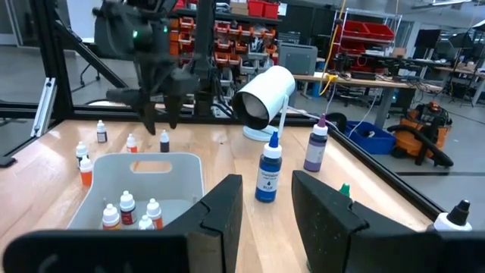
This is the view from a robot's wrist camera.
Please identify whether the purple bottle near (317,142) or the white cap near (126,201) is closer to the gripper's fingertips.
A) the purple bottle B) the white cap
B) the white cap
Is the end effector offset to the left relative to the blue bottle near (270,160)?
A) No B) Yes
B) Yes
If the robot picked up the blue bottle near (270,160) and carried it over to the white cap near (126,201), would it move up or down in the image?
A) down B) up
A) down
